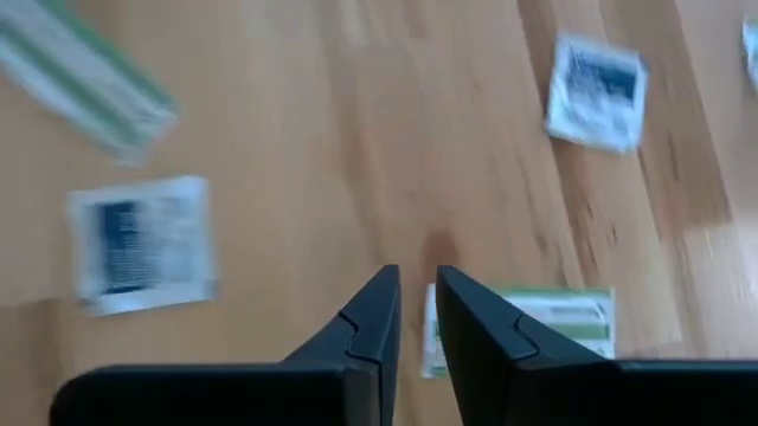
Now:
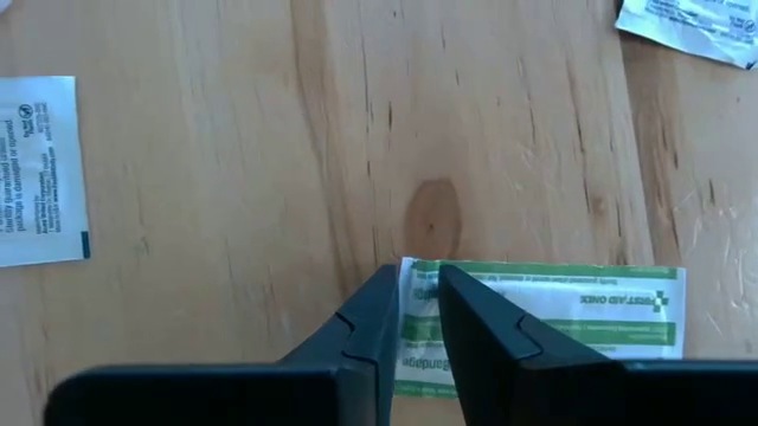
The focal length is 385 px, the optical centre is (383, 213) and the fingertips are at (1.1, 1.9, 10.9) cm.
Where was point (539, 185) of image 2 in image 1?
[505, 232]
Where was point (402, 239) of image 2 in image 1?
[421, 271]
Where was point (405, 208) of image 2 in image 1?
[421, 250]
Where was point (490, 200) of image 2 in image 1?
[476, 243]
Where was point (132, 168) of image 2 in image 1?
[241, 234]
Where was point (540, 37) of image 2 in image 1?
[500, 139]
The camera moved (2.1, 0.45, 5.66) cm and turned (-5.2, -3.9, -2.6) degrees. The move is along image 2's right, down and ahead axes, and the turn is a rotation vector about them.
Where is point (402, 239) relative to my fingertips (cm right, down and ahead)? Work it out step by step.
In image 1: (421, 271)
Lens distortion: small
With the camera's turn undone = (421, 271) rotated by (5.2, 3.9, 2.6) degrees = (445, 238)
Parallax in x = 445 - 402 = 43 px
Pixels from centre = 445 - 383 = 62 px
Depth = (focal length × move right - pixels from centre × move ahead) / parallax = (385 × 2.1 - 62 × 5.66) / 43 = (808.5 - 350.92) / 43 = 457.58 / 43 = 10.6 cm
Right of the camera = (x - centre x) × depth / focal length = (402 - 383) × 10.6 / 385 = 0.5 cm
Down from the camera = (y - centre y) × depth / focal length = (239 - 213) × 10.6 / 385 = 0.7 cm
From the fingertips = (right, down, depth) - fingertips = (0.5, 0.7, 10.6) - (1.1, 1.9, 10.9) = (-0.6, -1.2, -0.3) cm
Would closing now pinch that exact spot? maybe
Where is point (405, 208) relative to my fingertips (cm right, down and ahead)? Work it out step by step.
In image 1: (421, 250)
Lens distortion: small
With the camera's turn undone = (421, 250) rotated by (5.2, 3.9, 2.6) degrees = (447, 217)
Parallax in x = 447 - 405 = 42 px
Pixels from centre = 447 - 383 = 64 px
Depth = (focal length × move right - pixels from centre × move ahead) / parallax = (385 × 2.1 - 64 × 5.66) / 42 = (808.5 - 362.24) / 42 = 446.26 / 42 = 10.6 cm
Right of the camera = (x - centre x) × depth / focal length = (405 - 383) × 10.6 / 385 = 0.6 cm
Down from the camera = (y - centre y) × depth / focal length = (208 - 213) × 10.6 / 385 = -0.1 cm
From the fingertips = (right, down, depth) - fingertips = (0.6, -0.1, 10.6) - (1.1, 1.9, 10.9) = (-0.5, -2.0, -0.3) cm
Would closing now pinch that exact spot? no
